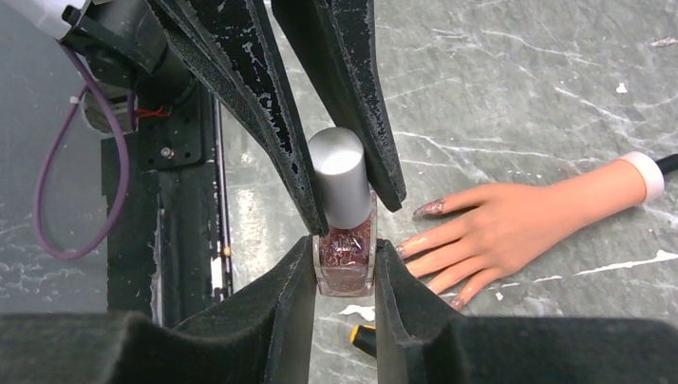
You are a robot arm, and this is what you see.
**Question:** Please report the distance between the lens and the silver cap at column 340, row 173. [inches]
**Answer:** 4.2 inches

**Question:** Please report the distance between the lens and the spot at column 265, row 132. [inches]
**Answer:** 3.9 inches

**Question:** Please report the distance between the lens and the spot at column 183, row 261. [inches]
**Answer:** 16.8 inches

